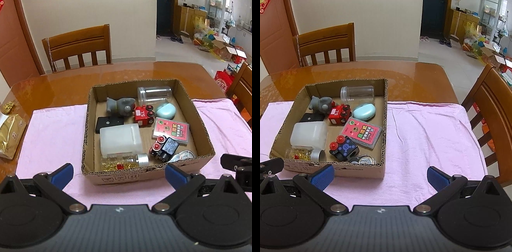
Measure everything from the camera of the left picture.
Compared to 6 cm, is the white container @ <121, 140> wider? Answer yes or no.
Yes
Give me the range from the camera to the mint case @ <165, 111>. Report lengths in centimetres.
Around 35.1 cm.
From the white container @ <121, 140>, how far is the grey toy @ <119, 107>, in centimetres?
Close to 9.6 cm.
